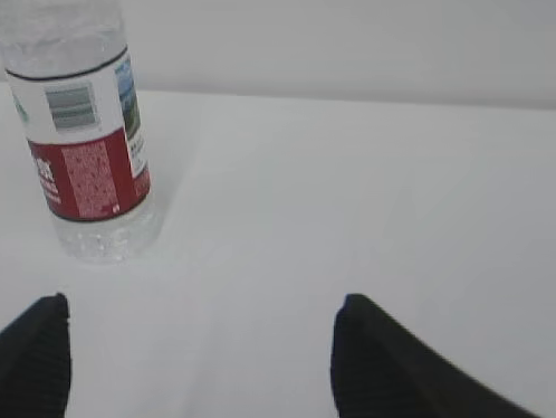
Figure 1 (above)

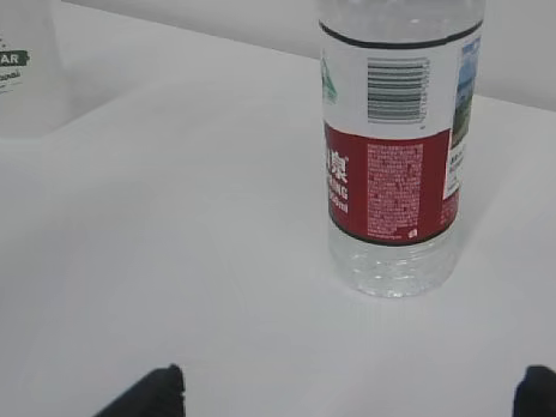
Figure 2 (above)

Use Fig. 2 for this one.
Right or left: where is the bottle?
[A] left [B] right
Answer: [B] right
